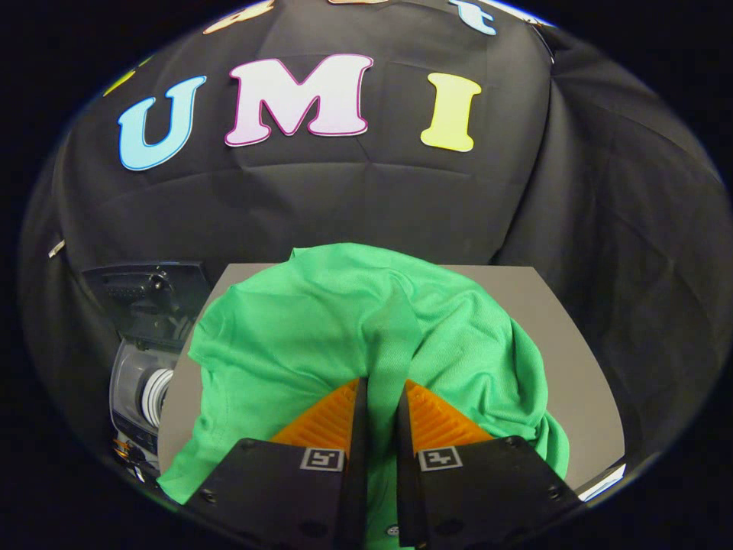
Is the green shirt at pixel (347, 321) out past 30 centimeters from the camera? No.
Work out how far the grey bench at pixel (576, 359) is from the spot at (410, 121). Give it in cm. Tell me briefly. Close to 64.7 centimeters.
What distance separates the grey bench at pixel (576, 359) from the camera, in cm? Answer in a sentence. It's about 14.9 centimeters away.
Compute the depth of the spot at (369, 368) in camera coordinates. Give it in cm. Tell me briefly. Maybe 14.0 centimeters.
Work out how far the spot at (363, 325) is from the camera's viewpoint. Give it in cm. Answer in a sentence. It's 16.8 centimeters away.
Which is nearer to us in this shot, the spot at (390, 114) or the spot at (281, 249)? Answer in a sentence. That would be the spot at (390, 114).
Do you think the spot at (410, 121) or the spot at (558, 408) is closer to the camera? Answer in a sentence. The spot at (558, 408) is closer to the camera.
